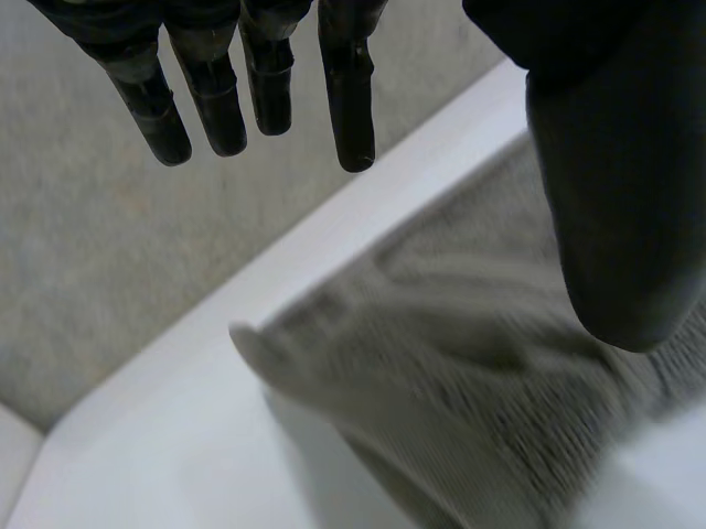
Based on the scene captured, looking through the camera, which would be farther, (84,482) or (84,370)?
(84,370)

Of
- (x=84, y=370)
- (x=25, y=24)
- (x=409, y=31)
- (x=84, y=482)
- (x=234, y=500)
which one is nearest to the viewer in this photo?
(x=234, y=500)

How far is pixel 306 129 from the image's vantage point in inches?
22.92

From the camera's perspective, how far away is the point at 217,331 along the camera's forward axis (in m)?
0.45

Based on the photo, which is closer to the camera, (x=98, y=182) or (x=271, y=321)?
(x=271, y=321)

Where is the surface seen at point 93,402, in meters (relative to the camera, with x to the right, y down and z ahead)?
(-0.303, 0.157, 0.499)

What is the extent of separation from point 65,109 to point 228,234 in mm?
223

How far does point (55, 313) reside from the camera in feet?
1.66

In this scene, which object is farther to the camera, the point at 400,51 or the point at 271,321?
the point at 400,51

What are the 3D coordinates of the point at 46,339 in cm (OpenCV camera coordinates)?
(-36.2, 8.5, 50.6)

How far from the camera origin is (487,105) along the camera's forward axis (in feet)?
1.72

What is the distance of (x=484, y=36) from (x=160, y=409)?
673 mm

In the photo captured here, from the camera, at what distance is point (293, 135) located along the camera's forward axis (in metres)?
0.58

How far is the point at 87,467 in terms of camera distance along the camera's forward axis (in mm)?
368

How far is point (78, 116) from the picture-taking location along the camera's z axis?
478 mm

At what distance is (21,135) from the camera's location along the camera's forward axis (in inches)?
18.12

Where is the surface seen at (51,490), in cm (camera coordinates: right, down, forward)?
(-26.3, 19.4, 37.3)

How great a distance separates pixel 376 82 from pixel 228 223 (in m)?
0.29

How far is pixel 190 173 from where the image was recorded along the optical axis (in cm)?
53.5

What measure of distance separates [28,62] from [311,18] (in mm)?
324

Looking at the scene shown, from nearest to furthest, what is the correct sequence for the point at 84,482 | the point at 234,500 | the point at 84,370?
the point at 234,500 < the point at 84,482 < the point at 84,370

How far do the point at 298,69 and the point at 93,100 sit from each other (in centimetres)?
24.5

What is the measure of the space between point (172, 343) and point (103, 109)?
0.909 ft
